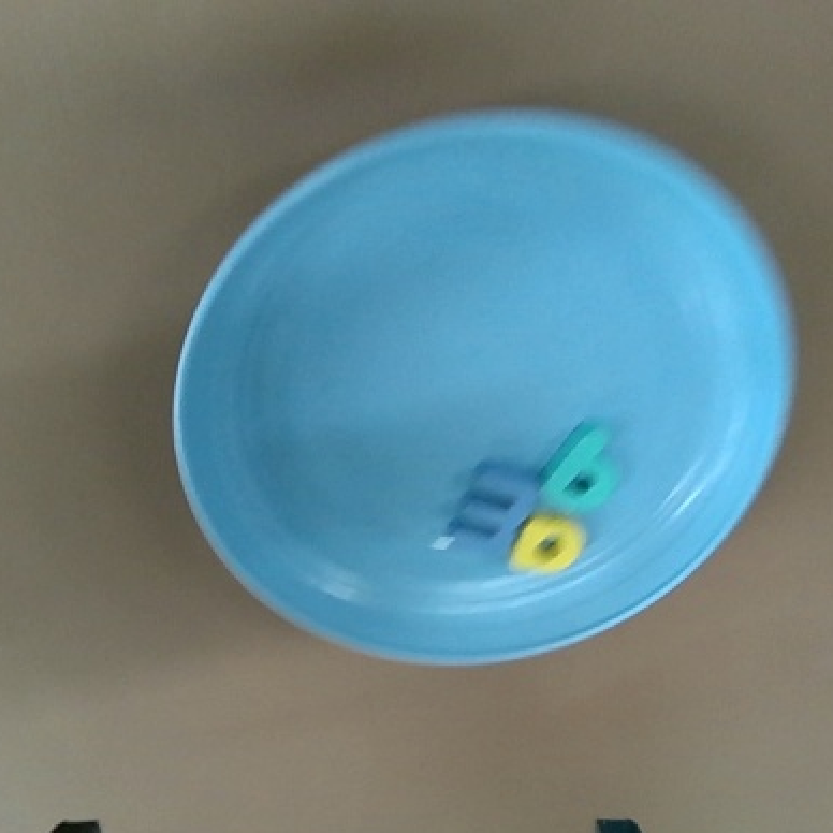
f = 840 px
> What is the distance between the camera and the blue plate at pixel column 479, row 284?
0.261 m
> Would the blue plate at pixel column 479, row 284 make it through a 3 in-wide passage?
No
